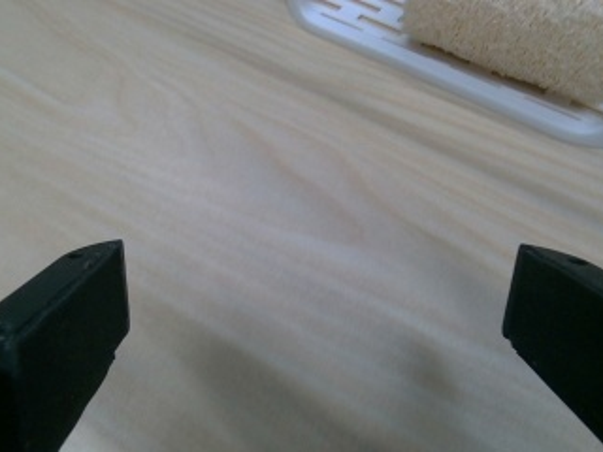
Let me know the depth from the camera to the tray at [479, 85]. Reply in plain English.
The tray at [479, 85] sits 6.6 inches from the camera.
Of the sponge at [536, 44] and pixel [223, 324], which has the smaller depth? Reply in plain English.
Looking at the sponge at [536, 44] and pixel [223, 324], what sits nearer the lens is pixel [223, 324].
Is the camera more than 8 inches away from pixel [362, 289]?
no
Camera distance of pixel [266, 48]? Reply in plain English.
The distance between the lens and pixel [266, 48] is 7.0 inches.
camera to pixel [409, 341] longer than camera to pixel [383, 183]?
no
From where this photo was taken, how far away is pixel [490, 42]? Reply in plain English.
The depth at pixel [490, 42] is 6.1 inches.
